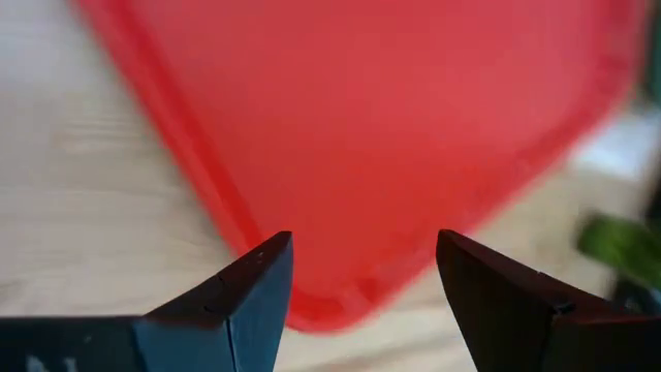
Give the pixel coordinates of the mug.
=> No mug in view.
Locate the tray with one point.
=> (x=373, y=123)
